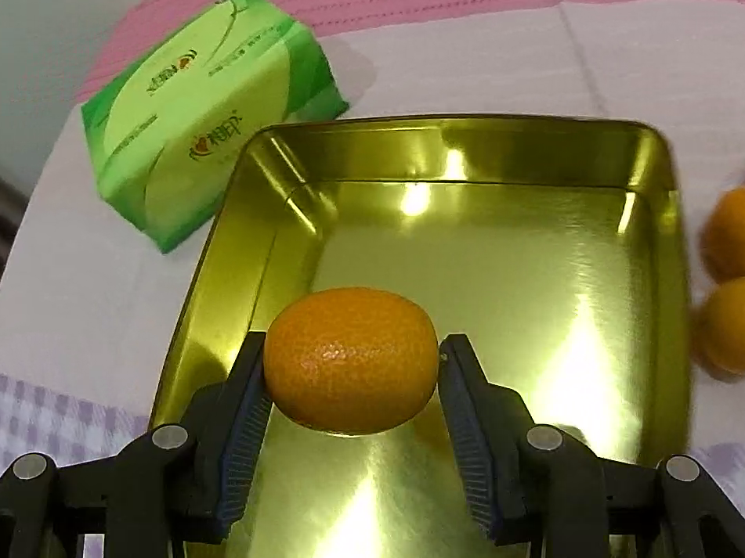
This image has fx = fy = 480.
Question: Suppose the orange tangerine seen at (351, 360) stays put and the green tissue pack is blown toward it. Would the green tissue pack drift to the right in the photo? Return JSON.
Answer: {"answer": "yes"}

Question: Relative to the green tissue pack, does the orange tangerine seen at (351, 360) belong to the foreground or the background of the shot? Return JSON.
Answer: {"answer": "the foreground"}

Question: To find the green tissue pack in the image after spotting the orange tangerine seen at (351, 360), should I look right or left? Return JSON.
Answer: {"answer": "left"}

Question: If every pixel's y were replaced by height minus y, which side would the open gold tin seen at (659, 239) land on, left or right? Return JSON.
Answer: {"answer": "right"}

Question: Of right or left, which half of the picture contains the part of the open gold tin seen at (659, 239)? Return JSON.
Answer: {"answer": "right"}

